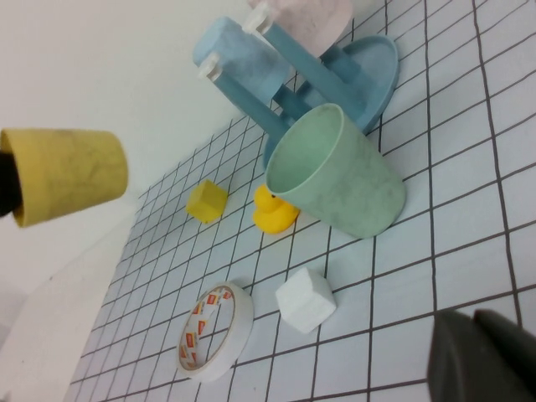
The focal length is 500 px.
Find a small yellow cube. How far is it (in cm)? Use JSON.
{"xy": [207, 200], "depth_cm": 56.0}
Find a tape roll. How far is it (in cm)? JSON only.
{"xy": [226, 295], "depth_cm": 45.8}
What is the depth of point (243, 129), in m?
0.66
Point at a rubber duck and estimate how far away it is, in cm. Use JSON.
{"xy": [274, 215], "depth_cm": 44.4}
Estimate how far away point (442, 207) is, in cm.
32.6
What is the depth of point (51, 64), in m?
0.73
